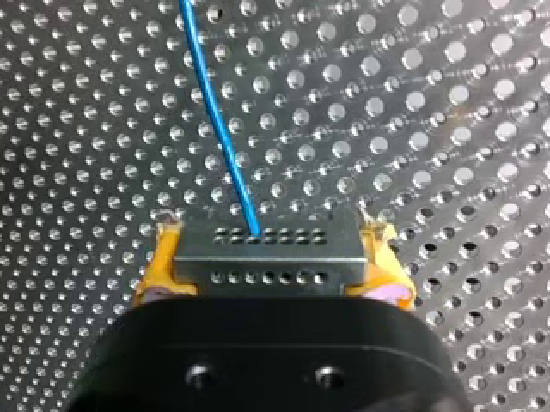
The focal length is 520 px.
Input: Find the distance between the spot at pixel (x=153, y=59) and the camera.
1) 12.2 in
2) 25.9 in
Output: 1
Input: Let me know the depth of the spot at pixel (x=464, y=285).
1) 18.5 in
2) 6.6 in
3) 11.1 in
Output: 3
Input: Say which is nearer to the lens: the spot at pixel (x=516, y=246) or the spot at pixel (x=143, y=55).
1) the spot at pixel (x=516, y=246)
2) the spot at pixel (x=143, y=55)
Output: 1
